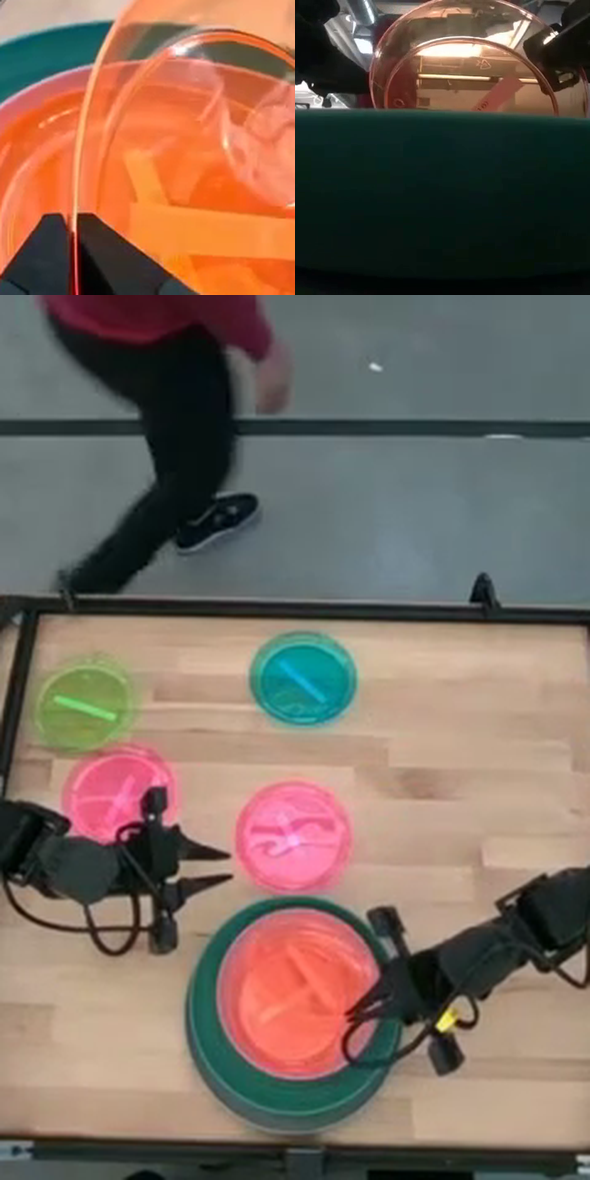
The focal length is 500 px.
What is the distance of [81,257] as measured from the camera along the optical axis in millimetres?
86

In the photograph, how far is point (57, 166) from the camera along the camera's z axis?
0.20 metres

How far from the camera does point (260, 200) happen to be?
0.17 m

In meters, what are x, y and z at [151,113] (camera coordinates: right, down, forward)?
(0.001, -0.010, 0.159)

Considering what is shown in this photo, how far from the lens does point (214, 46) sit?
0.17 m

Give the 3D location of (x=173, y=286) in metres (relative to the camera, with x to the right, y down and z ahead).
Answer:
(0.003, 0.020, 0.075)

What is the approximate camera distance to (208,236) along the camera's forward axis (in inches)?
6.02

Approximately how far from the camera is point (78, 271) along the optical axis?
88mm

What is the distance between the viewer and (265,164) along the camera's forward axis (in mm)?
171

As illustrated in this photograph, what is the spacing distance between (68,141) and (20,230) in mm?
44

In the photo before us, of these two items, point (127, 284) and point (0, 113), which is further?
point (0, 113)

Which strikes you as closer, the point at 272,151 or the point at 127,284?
the point at 127,284

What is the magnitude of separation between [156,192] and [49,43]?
0.379 ft

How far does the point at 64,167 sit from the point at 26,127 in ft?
0.07

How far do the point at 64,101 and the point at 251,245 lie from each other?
96mm

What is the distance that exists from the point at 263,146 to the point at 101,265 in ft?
0.34

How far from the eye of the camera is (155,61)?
16.0 cm

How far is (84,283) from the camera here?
3.37 inches

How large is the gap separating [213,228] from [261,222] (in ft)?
0.06

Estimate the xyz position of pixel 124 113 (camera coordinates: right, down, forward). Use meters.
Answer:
(-0.007, -0.010, 0.153)
